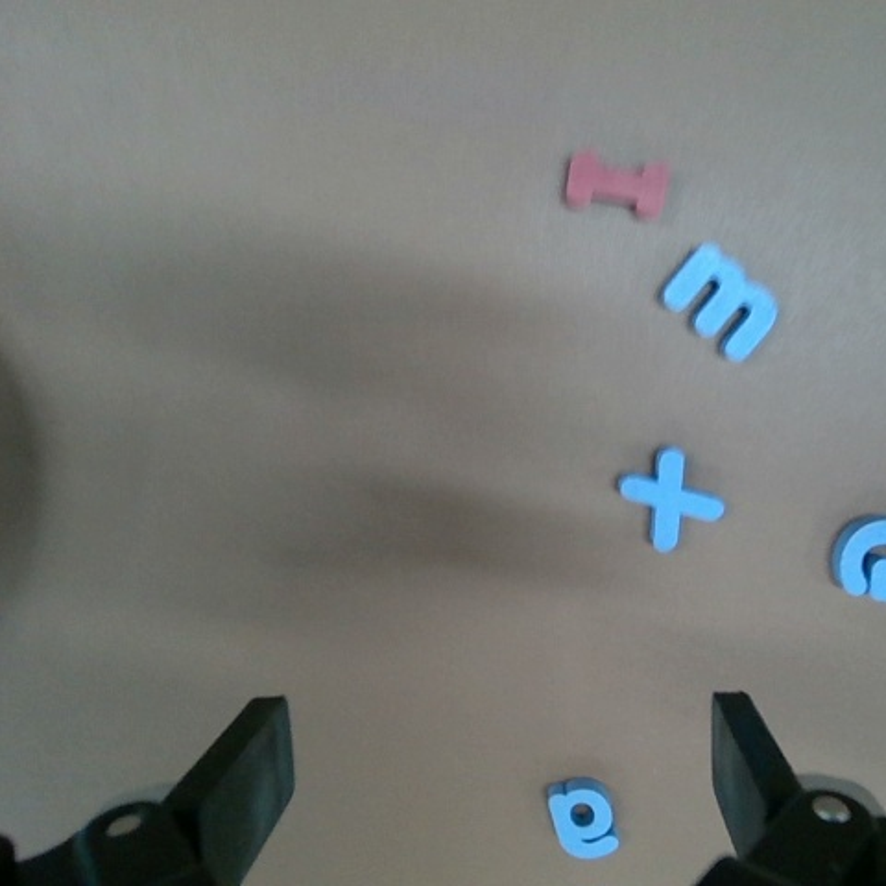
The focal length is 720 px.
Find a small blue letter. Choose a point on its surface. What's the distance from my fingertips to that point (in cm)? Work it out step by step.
Where the fingertips would meet: pixel (503, 706), depth ~ 16.4 cm
Small blue letter: pixel (580, 807), depth ~ 29.0 cm
Forward = object depth - fingertip depth = 29.0 - 16.4 = 12.6 cm
Right of the fingertips ~ 2.3 cm
Down from the fingertips ~ 8.8 cm
Straight-line distance = sqrt(forward**2 + right**2 + down**2) = sqrt(12.6**2 + 2.3**2 + 8.8**2) = 15.5 cm
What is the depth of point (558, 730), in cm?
28.2
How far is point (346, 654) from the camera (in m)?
0.276
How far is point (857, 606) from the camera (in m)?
0.270
